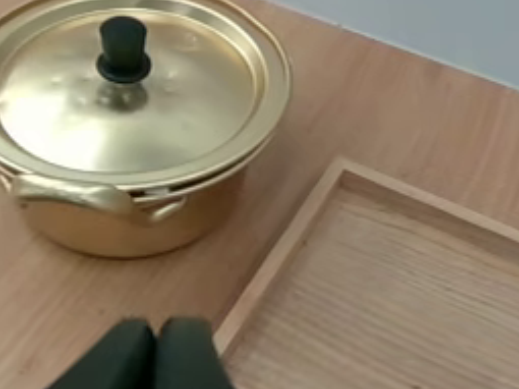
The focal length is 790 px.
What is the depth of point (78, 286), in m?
0.399
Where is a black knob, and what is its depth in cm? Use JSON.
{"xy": [125, 64], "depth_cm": 39.3}
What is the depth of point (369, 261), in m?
0.411
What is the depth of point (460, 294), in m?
0.399
